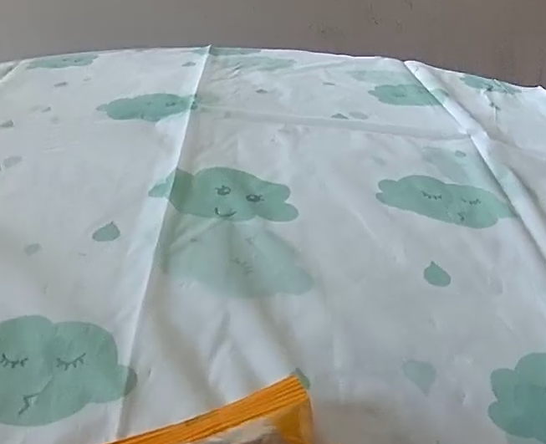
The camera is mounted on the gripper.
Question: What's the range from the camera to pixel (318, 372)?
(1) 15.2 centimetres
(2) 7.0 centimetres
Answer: 1

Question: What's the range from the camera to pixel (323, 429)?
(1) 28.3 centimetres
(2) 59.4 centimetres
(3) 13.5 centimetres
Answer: 3

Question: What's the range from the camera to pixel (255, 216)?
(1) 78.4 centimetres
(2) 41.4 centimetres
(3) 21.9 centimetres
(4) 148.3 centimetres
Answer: 3

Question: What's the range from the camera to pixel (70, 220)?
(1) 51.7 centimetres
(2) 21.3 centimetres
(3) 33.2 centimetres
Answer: 2

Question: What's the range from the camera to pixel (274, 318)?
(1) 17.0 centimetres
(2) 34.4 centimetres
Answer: 1

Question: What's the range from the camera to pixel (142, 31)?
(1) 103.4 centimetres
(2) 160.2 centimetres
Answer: 1

